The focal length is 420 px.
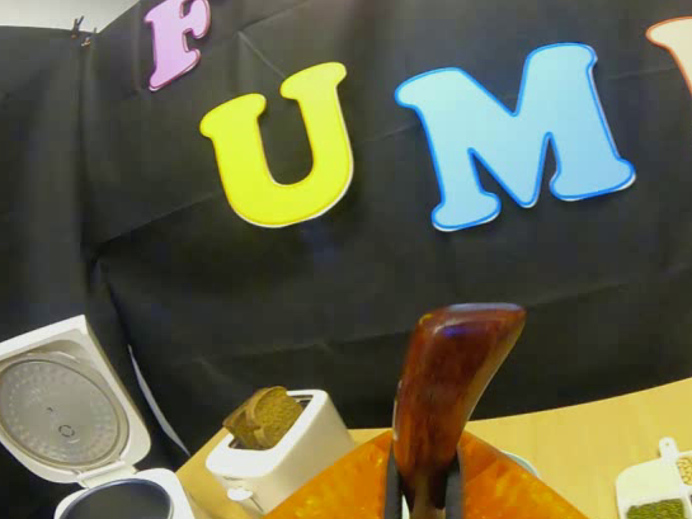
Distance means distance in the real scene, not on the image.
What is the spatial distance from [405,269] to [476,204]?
0.18 metres

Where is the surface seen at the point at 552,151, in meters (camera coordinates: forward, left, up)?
(0.569, -0.323, 0.199)

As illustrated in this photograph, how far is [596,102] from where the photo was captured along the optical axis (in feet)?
1.71

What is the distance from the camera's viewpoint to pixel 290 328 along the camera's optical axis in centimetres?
82.2

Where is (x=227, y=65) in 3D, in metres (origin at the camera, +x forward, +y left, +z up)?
(0.782, 0.279, 0.476)

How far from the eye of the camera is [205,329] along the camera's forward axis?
90.6 cm

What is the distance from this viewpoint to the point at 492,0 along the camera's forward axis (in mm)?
556

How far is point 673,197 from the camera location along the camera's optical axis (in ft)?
1.61

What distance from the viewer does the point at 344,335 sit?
0.78 m

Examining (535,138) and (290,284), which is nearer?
(535,138)

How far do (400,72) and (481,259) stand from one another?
40.0 cm

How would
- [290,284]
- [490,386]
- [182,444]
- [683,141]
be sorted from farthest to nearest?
[182,444] > [290,284] > [490,386] > [683,141]

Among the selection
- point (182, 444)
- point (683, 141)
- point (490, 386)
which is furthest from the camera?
point (182, 444)

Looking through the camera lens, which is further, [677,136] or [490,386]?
[490,386]

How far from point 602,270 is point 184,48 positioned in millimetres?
1041

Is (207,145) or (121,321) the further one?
(121,321)

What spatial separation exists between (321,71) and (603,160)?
1.767ft

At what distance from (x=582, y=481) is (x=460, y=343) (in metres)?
0.48

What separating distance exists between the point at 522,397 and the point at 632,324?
0.25 meters

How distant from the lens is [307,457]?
0.47 meters

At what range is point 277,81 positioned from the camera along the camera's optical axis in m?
0.75

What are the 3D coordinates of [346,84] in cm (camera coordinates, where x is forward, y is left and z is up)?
(69.4, 1.2, 36.5)

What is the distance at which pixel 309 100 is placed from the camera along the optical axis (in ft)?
2.37
